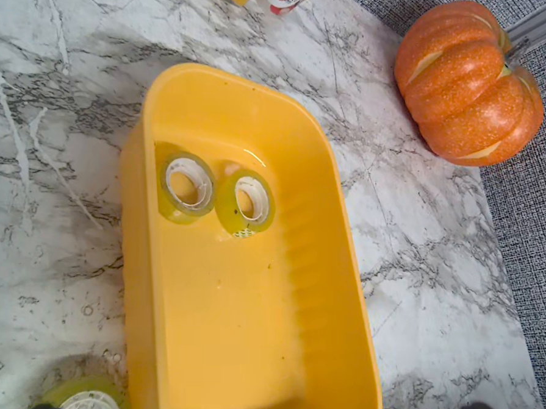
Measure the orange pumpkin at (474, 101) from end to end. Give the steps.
True span ~ 20.1 cm
Endpoints: (422, 16), (509, 157)
Span in the image = sqrt((509 - 422)**2 + (157 - 16)**2) = 166 px
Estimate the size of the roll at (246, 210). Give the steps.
True span ~ 4.5 cm
Endpoints: (233, 171), (254, 233)
Span in the image = sqrt((254 - 233)**2 + (233 - 171)**2) = 65 px
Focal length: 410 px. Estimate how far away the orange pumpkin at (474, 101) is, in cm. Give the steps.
Distance from the camera = focal length * true span / span in the image = 410 * 20.1 / 166 = 49.6 cm
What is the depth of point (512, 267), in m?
0.68
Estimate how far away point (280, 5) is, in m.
0.42
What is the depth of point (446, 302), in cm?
49.0
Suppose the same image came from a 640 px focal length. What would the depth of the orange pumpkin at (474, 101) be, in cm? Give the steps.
Distance from the camera = focal length * true span / span in the image = 640 * 20.1 / 166 = 77.5 cm
